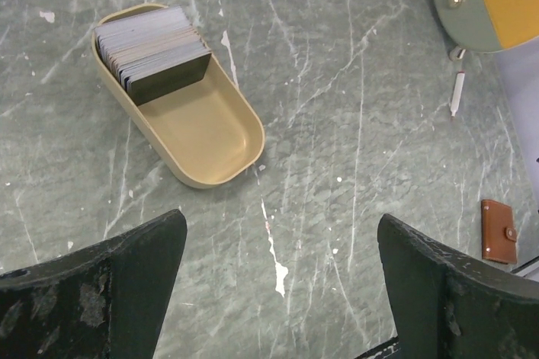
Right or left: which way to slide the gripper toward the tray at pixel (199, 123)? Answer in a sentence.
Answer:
In the photo, the tray at pixel (199, 123) is found to the left of the gripper.
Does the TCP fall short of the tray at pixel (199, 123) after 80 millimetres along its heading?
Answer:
Yes
